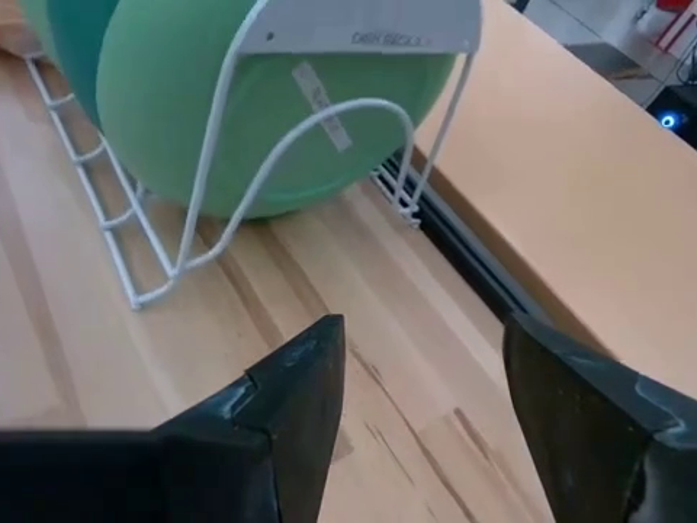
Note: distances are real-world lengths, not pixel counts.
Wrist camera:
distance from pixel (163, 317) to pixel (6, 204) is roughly 0.138 m
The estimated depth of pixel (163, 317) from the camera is 0.321 m.
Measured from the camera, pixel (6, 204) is 0.340 m away.
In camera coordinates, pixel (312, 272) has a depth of 0.385 m.
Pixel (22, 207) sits 0.342 m from the camera.
